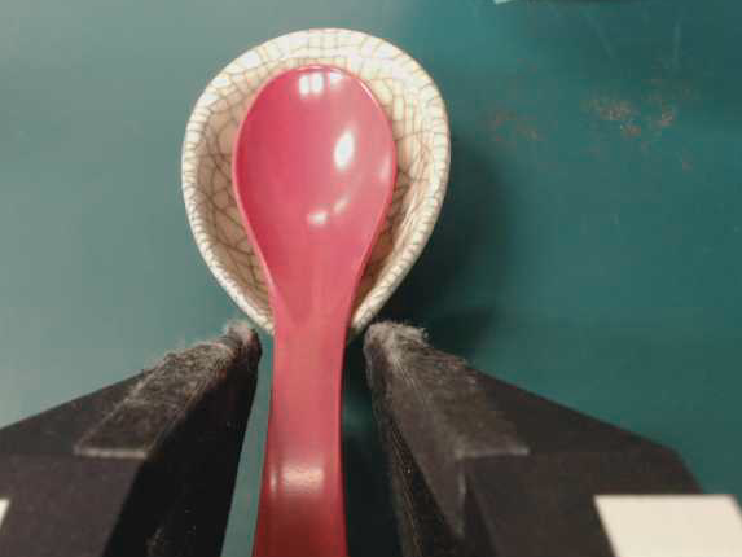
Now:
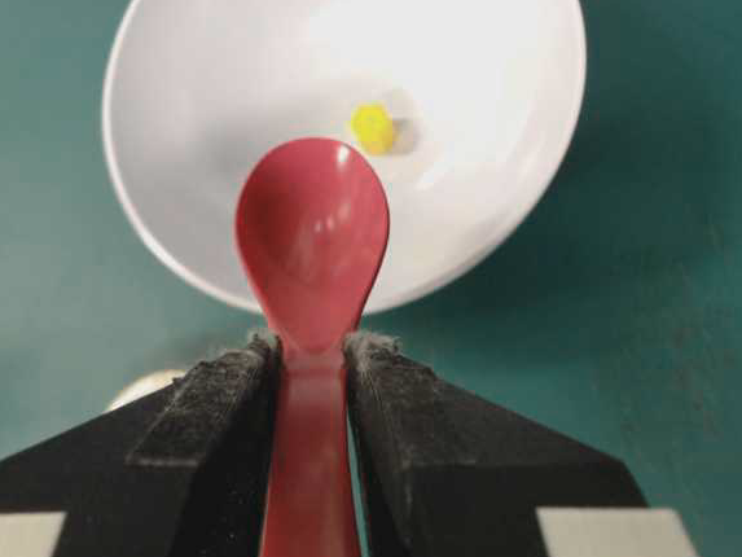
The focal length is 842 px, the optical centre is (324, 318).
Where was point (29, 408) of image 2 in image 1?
[73, 134]
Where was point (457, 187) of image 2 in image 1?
out of view
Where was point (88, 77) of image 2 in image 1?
out of view
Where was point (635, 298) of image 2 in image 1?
out of view
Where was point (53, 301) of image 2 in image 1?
[140, 31]
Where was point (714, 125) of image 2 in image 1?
out of view
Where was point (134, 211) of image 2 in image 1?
out of view
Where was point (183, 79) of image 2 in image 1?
out of view
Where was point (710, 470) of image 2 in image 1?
out of view
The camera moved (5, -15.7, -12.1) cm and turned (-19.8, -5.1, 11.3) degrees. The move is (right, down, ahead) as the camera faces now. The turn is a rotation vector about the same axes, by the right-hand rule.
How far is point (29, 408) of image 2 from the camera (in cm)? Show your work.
In image 1: (73, 134)
Lens distortion: small
Corrected for the turn = (73, 134) rotated by (19.8, 5.1, -11.3) degrees = (59, -143)
Parallax in y = -143 - 408 = -551 px
Pixels from centre = -143 - 318 = -461 px
Depth = (focal length * move down - pixels from centre * move ahead) / parallax = (842 * (-15.7) - (-461) * (-12.1)) / (-551) = (-13219.4 - 5578.1) / (-551) = -18797.5 / (-551) = 34.1 cm
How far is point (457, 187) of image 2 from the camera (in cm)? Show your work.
In image 1: out of view, so can't triangulate
Estimated depth: about 28.7 cm
